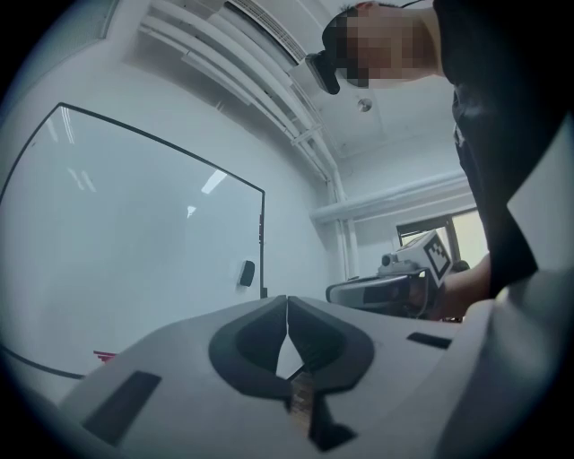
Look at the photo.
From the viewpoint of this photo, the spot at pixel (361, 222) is 2.03 metres away.
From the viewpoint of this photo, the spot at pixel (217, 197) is 0.59 metres away.
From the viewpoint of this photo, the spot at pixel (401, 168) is 1.69 metres away.
